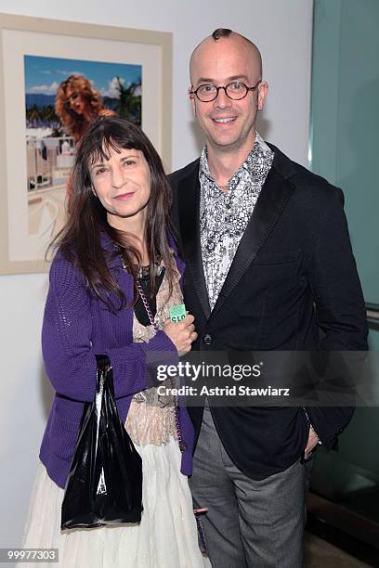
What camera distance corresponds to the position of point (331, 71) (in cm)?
342

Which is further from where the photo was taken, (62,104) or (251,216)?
(62,104)

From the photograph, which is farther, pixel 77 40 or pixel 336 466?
pixel 336 466

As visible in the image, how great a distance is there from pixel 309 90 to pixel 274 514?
84.8 inches

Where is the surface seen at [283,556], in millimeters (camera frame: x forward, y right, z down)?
(2156, 281, 813)

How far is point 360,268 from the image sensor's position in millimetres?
3320

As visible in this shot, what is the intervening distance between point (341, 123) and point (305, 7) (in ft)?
1.90

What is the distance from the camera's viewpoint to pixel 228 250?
2.11 meters

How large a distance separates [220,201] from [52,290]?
0.59 metres

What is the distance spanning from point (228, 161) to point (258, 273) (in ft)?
1.13

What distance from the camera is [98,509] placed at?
1.82 m

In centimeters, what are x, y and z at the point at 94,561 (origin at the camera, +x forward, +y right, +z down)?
(188, -25, 72)

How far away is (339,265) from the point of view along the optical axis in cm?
204

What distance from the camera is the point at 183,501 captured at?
2.02 meters

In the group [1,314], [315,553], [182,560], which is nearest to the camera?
[182,560]

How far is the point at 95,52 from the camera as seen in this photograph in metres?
2.88

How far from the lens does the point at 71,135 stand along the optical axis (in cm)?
287

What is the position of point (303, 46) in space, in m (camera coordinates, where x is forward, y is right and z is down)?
(3.45, 0.54, -1.13)

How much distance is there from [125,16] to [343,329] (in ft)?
5.39

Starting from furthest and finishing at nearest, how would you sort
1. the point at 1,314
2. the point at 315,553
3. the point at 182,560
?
the point at 315,553, the point at 1,314, the point at 182,560

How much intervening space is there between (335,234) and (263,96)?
0.49m

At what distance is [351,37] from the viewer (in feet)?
10.8
